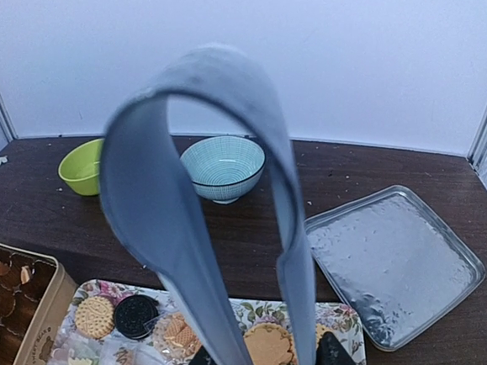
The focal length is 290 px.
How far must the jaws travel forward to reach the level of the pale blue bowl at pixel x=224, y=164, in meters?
0.32 meters
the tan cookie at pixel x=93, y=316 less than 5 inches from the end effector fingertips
No
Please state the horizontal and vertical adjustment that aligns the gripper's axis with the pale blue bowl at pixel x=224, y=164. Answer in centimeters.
Left: 6 centimeters / down: 4 centimeters
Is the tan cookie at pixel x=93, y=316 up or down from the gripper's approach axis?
Down
